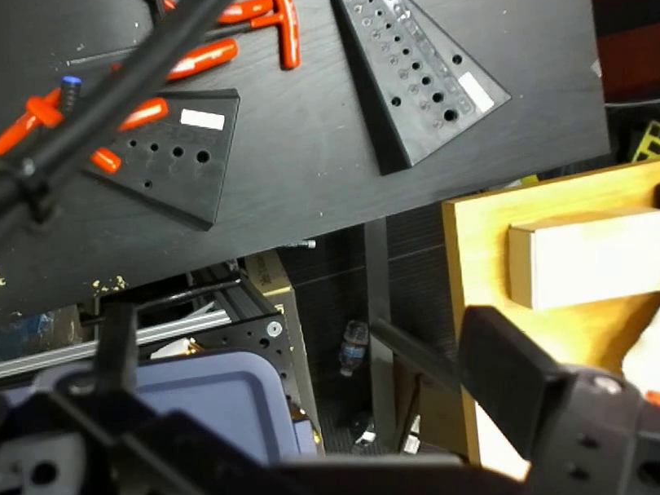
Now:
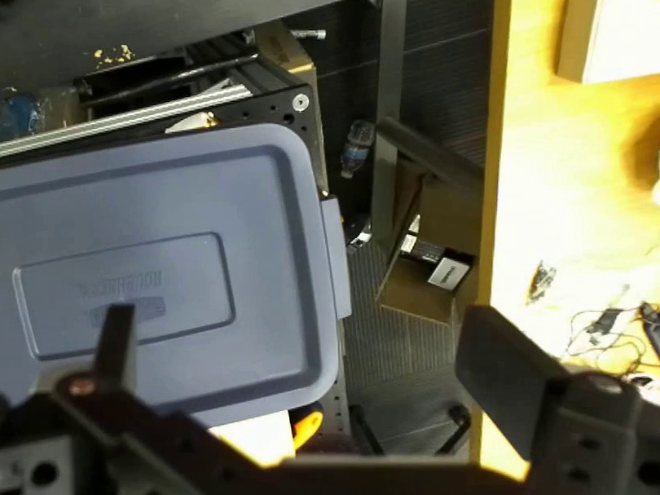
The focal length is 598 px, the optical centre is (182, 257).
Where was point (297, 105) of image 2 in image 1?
[271, 331]
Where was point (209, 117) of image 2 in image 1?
[191, 343]
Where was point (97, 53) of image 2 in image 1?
[95, 283]
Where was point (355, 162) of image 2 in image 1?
[353, 361]
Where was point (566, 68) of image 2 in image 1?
[518, 294]
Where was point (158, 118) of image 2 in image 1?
[146, 342]
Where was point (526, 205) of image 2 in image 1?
hidden
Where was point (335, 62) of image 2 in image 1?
[326, 268]
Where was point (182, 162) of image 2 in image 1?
[164, 386]
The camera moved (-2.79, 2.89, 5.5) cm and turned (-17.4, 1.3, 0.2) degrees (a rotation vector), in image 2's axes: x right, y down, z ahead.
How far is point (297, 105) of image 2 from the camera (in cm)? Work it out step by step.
Same point in image 1: (271, 331)
Lens distortion: small
Corrected for the turn = (271, 331) rotated by (17.4, -1.3, -0.2) degrees = (258, 148)
Shift in y = 148 − 105 = 43 px
Pixels from centre = 148 − 257 = -109 px
Depth = (focal length × move down − pixels from centre × move ahead) / shift = (598 × 2.89 − (-109) × 5.5) / 43 = (1728.22 − (-599.5)) / 43 = 2327.72 / 43 = 54.1 cm
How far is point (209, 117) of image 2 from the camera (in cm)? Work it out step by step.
Same point in image 1: (191, 343)
Lens distortion: small
Corrected for the turn = (191, 343) rotated by (17.4, -1.3, -0.2) degrees = (177, 160)
Shift in y = 160 − 117 = 43 px
Pixels from centre = 160 − 257 = -97 px
Depth = (focal length × move down − pixels from centre × move ahead) / shift = (598 × 2.89 − (-97) × 5.5) / 43 = (1728.22 − (-533.5)) / 43 = 2261.72 / 43 = 52.6 cm
